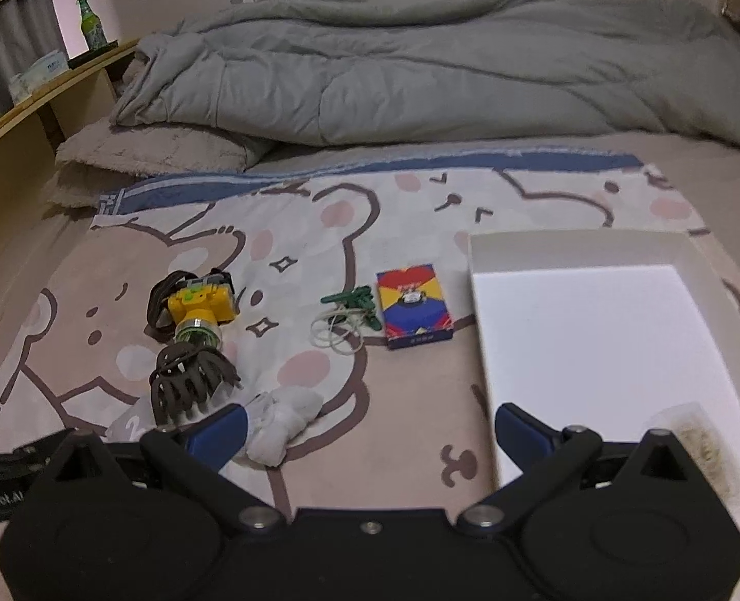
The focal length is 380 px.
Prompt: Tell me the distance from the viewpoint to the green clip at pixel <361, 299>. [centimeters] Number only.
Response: 37.1

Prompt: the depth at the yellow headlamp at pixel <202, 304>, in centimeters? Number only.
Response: 37.4

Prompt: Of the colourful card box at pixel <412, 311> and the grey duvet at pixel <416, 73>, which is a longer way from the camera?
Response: grey duvet

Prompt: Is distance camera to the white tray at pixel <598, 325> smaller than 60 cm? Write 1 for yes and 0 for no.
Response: 1

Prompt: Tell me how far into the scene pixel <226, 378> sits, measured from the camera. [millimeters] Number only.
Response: 318

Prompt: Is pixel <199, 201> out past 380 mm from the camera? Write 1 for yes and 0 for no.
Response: 1

